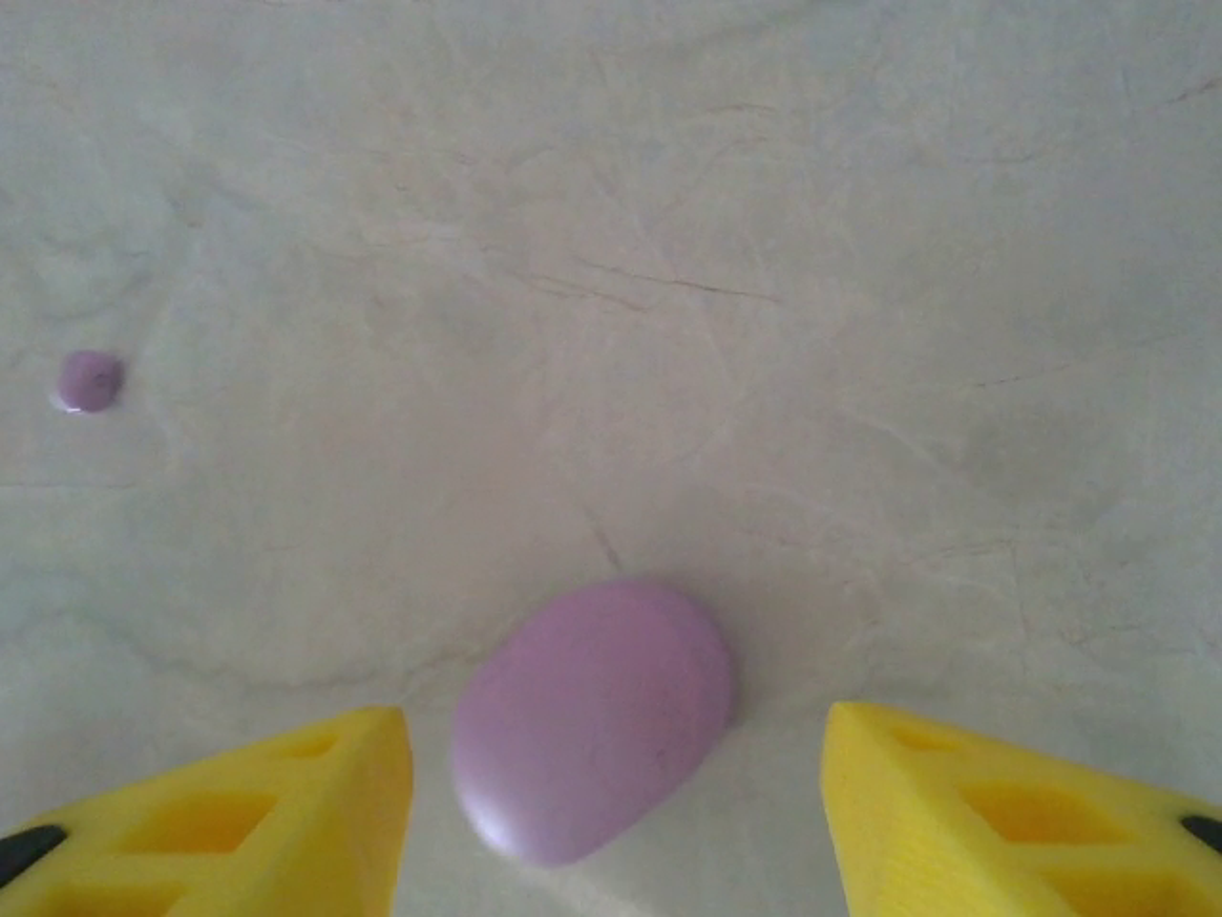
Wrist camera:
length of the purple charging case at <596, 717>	6.2 cm
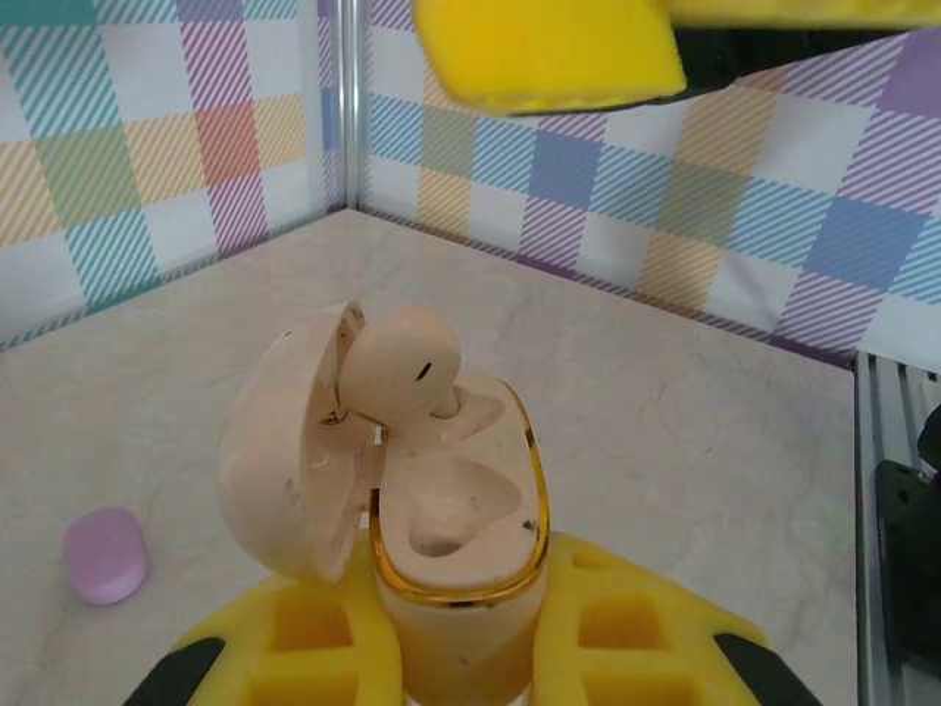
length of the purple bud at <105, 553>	6.0 cm
